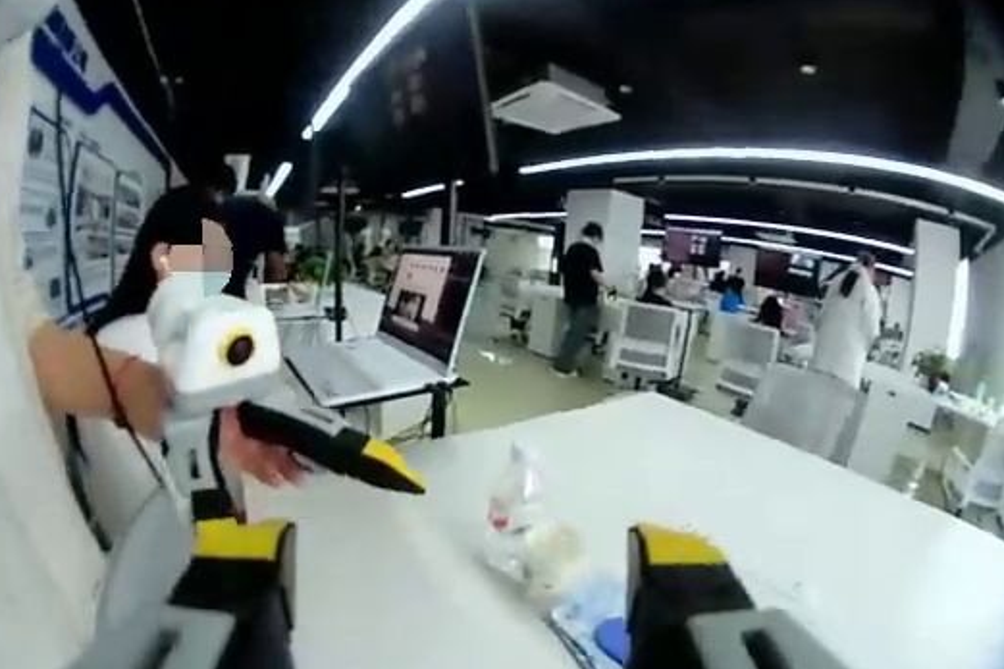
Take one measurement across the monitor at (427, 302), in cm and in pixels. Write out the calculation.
Real size ≈ 21.6 cm
Edge pixels: (414, 348), (443, 250)
Apparent size = √((443 − 414)² + (348 − 250)²) = 102 px
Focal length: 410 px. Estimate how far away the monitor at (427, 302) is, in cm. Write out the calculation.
Distance from the camera = focal length × real size ÷ apparent size = 410 × 21.6 ÷ 102 = 86.8 cm
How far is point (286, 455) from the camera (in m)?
0.272
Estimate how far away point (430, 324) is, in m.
0.823
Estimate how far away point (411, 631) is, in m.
0.361
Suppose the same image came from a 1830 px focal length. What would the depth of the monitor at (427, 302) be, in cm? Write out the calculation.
Distance from the camera = focal length × real size ÷ apparent size = 1830 × 21.6 ÷ 102 = 387.5 cm
